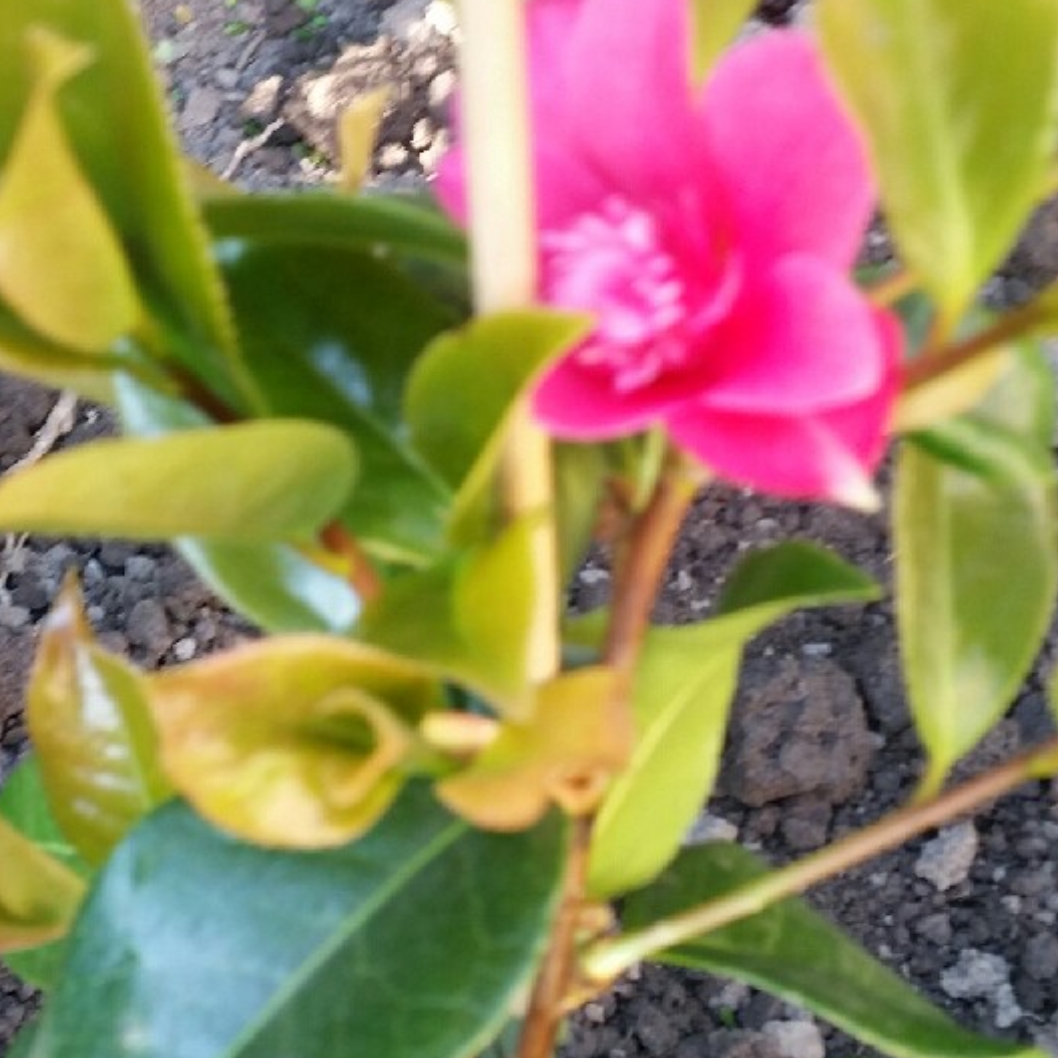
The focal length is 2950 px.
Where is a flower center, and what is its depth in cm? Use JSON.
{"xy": [619, 292], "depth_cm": 35.4}
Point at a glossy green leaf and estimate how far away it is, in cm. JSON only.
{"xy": [99, 101], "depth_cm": 35.2}
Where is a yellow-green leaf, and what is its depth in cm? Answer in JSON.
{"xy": [944, 9], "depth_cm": 31.7}
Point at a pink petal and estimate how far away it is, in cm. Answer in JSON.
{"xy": [637, 77], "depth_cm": 35.6}
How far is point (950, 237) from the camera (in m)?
0.325
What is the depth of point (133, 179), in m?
0.354
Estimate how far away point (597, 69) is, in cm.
35.8
